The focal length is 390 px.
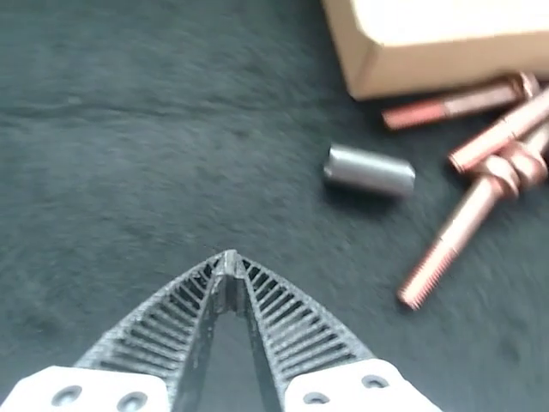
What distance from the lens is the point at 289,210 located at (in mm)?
156

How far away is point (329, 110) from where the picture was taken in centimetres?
17.1

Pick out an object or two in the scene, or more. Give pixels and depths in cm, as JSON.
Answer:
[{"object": "loose sleeve", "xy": [369, 170], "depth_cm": 15.0}]

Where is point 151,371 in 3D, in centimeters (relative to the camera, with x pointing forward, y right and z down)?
(7.9, -2.3, 3.4)

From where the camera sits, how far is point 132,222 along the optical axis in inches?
5.80

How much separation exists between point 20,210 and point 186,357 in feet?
0.327

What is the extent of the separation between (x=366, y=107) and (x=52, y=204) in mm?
135

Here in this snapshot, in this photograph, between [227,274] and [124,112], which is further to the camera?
[124,112]

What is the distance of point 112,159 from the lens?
154 millimetres

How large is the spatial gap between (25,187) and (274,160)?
0.096 meters

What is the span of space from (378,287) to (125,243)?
0.320 ft

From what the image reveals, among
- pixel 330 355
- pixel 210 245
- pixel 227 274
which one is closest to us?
pixel 330 355

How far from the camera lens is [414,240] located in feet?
0.523

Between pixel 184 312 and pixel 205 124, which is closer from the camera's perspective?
pixel 184 312

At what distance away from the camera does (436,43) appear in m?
0.153

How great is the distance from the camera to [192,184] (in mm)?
154

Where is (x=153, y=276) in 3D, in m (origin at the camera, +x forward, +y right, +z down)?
(0.143, -0.041, 0.028)

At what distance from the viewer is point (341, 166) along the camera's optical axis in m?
0.150
